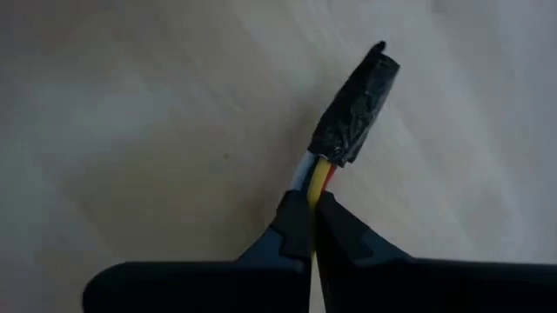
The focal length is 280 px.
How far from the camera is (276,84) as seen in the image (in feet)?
0.404

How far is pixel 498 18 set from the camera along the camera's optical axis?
0.572 feet

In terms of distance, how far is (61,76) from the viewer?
0.094 meters

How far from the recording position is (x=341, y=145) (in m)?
0.103

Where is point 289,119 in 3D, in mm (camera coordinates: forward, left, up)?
(126, -4, 17)

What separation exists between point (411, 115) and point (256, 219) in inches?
4.04

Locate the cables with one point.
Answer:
(319, 175)

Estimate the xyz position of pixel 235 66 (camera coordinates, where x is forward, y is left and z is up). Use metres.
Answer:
(0.114, 0.018, 0.037)

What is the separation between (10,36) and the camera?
3.55 inches

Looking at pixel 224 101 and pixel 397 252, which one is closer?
pixel 397 252

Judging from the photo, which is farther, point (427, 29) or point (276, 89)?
point (427, 29)

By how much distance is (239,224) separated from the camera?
0.118 meters

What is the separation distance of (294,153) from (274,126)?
15 mm

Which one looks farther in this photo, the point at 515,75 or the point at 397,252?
the point at 515,75

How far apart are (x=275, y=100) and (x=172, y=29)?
48mm

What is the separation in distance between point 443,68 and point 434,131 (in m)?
0.038

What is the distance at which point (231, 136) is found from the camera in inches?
4.58

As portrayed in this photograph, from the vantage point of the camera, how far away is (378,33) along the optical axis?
5.88 inches
